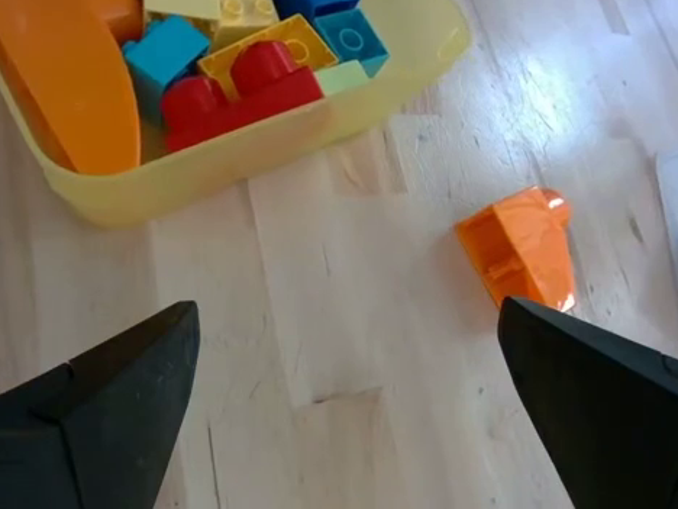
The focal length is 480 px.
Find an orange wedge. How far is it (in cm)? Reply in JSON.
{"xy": [520, 247], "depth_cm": 23.0}
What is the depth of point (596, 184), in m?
0.314
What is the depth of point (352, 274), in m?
0.228
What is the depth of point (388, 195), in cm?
25.0
